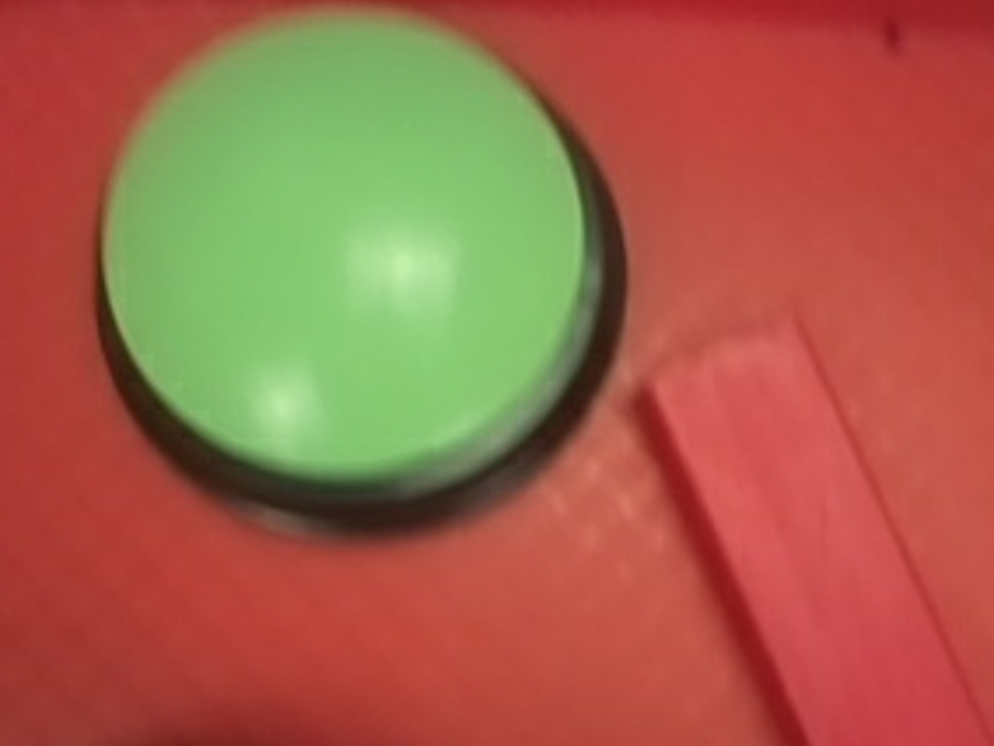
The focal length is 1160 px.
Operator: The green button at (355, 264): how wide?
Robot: 7.2 centimeters
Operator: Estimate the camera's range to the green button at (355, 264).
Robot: 16.2 centimeters
